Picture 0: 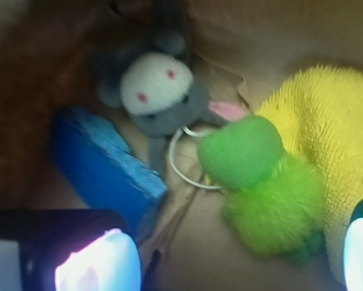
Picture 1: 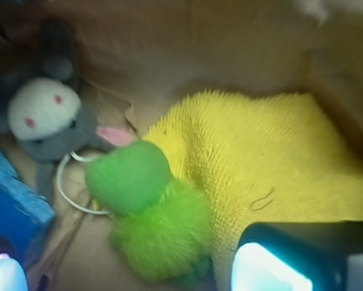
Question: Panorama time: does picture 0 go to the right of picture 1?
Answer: no

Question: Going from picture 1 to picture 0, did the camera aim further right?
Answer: no

